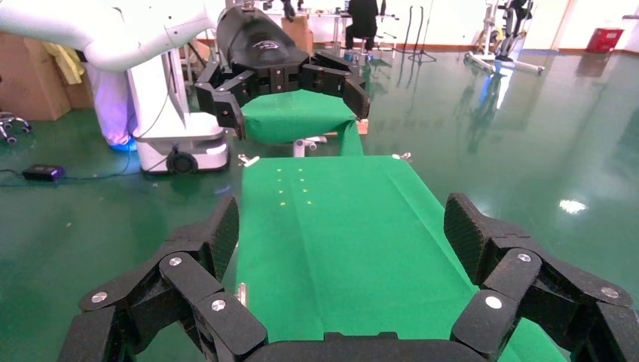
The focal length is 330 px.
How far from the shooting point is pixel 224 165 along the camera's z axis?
2123mm

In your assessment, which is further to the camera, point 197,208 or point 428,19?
point 428,19

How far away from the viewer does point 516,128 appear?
2769 mm

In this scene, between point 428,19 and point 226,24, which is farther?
point 428,19

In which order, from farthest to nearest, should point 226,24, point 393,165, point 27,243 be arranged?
point 27,243 > point 393,165 > point 226,24

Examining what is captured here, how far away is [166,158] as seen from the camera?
1988mm

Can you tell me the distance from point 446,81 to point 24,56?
391.5cm

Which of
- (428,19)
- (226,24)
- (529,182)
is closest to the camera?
(226,24)

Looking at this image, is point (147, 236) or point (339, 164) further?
point (147, 236)

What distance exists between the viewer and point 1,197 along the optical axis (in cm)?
180.5

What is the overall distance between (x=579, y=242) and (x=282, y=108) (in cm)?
162.7

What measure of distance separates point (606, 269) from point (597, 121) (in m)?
2.053

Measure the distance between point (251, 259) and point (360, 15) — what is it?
4224 mm

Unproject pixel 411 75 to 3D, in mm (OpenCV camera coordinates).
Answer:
(1096, -1335, 4020)

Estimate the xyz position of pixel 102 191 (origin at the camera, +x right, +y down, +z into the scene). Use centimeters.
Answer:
(-125.3, 3.7, 186.1)

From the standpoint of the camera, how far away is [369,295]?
26.02 inches

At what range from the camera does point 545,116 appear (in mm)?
2998

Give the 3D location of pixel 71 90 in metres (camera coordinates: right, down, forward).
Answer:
(-2.145, -0.803, 2.786)

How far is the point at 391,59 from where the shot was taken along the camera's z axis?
15.348ft

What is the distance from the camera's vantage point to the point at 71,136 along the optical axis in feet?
7.988

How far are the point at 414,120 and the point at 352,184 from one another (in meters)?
2.110

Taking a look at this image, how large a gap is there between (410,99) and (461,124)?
27.03 inches

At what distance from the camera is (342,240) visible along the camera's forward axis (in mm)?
795
